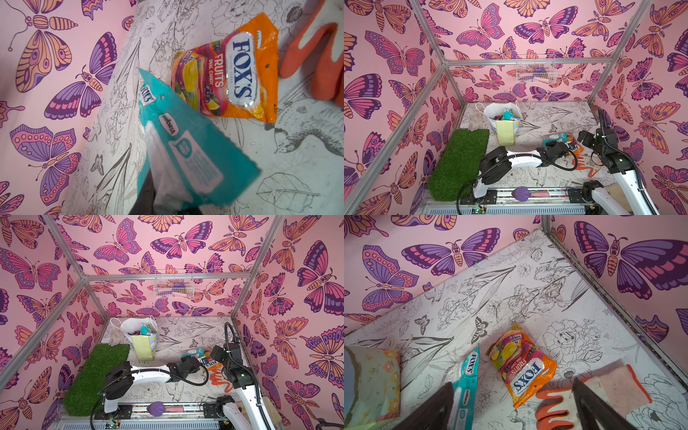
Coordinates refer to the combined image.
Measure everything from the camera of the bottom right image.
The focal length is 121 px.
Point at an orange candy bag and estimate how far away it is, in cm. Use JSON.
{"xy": [522, 363], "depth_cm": 28.6}
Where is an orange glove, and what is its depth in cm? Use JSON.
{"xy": [604, 393], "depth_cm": 24.1}
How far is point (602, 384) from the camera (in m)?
0.246
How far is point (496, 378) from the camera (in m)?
0.330
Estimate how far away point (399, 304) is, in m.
0.603
